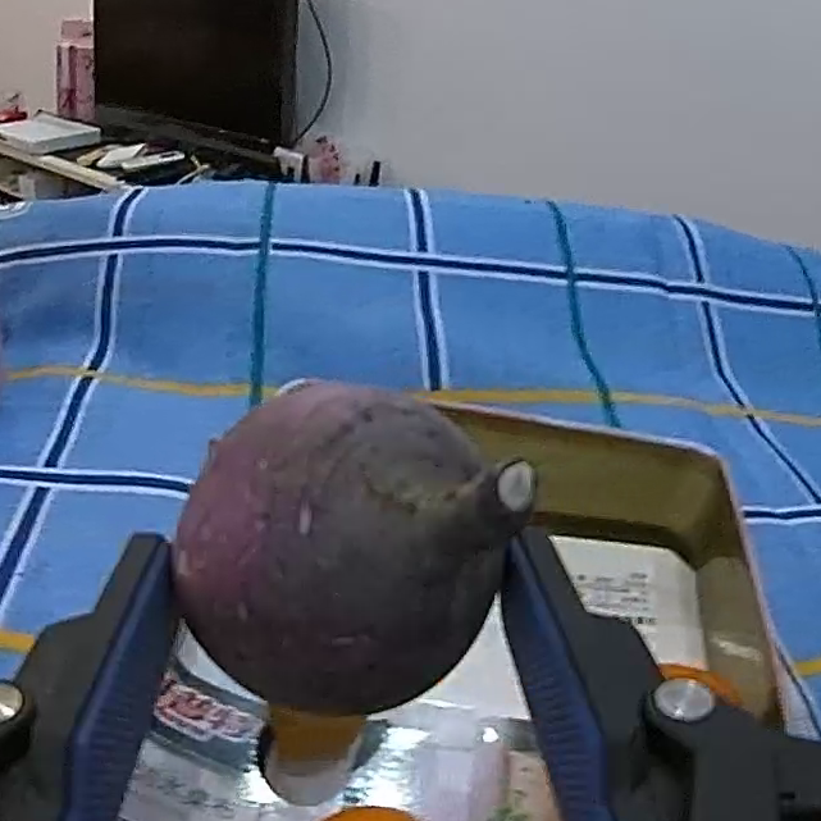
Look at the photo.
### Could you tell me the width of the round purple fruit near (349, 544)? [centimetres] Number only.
4.4

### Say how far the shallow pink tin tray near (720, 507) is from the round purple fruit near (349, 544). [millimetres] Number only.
175

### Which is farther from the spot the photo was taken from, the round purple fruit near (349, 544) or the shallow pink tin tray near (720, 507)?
shallow pink tin tray

